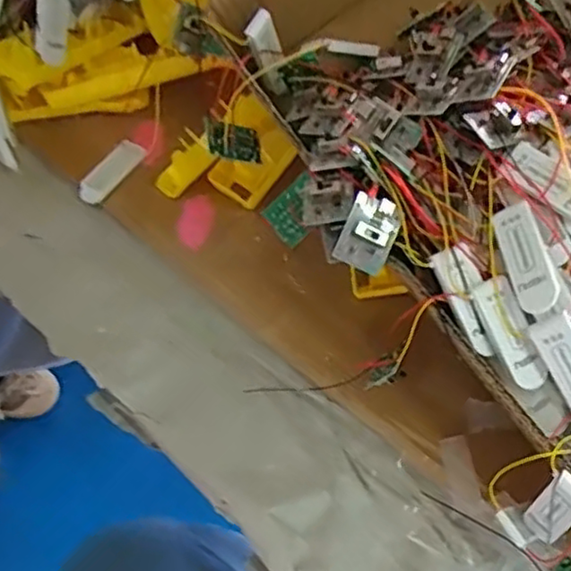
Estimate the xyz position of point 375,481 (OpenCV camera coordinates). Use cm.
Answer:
(5.4, 11.9, 38.9)

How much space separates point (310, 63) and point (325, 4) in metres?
0.080

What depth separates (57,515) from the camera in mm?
1315

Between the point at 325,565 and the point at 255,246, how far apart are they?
22.8 centimetres

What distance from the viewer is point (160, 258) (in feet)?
1.616

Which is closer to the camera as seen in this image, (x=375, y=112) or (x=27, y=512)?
(x=375, y=112)

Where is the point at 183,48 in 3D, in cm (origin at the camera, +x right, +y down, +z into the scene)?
(-7.2, -17.4, 52.8)

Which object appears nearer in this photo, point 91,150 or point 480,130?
point 480,130

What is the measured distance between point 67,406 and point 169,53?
0.884m

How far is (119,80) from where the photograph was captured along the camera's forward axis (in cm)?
53.1

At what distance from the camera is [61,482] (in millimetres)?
1302

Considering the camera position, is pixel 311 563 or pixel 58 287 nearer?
pixel 311 563

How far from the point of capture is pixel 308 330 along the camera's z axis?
1.510 ft

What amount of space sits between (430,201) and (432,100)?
0.063 meters

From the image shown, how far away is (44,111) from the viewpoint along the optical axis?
0.548 m

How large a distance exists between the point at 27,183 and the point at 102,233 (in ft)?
0.252

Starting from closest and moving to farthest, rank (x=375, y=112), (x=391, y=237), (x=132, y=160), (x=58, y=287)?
(x=391, y=237) < (x=375, y=112) < (x=58, y=287) < (x=132, y=160)

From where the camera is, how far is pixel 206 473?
413 millimetres

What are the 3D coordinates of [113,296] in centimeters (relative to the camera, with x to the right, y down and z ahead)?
(-11.4, 0.9, 47.7)

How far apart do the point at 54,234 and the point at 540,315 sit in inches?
14.25

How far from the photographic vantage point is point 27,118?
0.558 metres

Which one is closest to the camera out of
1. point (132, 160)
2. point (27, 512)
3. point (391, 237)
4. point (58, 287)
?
point (391, 237)

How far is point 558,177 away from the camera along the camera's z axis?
31.3cm
